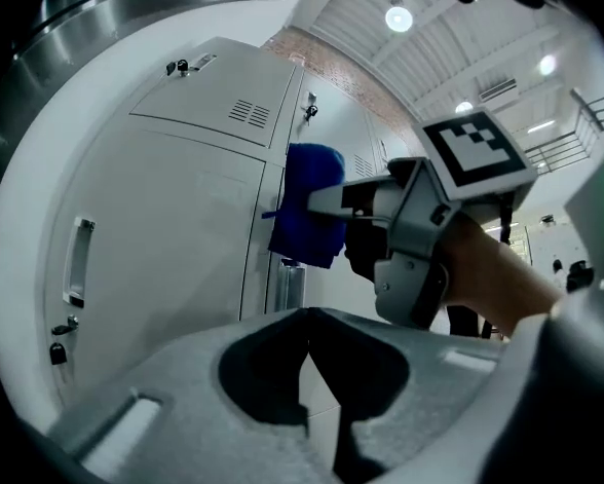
The distance from the camera to the spot at (421, 231) is 7.3 cm.
The distance from the camera to the spot at (330, 302) is 23.6 cm.
The distance from the camera to the spot at (200, 272) is 16.4 cm.
The distance from the camera to the spot at (235, 180) is 20.2 cm.
